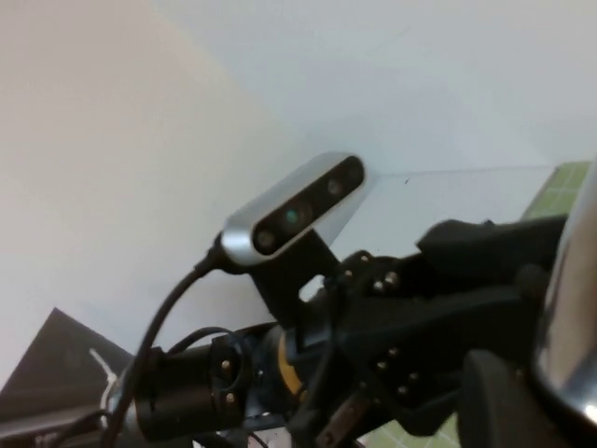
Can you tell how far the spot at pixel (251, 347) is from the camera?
0.329 meters
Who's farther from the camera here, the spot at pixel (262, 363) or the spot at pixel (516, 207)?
the spot at pixel (516, 207)
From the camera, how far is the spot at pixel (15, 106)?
0.983 meters
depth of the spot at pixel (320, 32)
0.865 meters
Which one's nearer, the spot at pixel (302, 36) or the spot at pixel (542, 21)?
the spot at pixel (542, 21)
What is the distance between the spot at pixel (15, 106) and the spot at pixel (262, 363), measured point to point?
0.871 meters
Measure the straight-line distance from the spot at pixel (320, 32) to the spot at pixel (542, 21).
0.358 meters
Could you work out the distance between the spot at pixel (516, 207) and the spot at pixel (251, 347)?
0.583 meters
